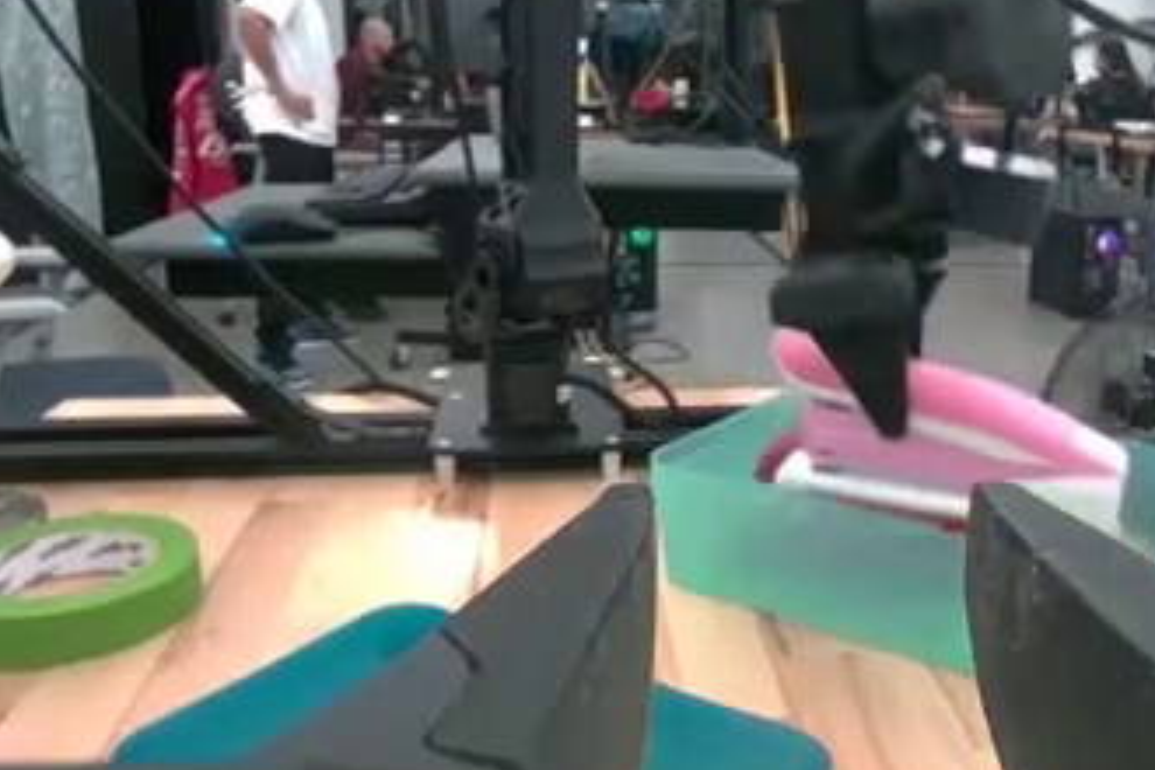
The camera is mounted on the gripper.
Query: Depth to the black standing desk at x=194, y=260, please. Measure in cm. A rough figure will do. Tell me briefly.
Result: 120 centimetres or so.
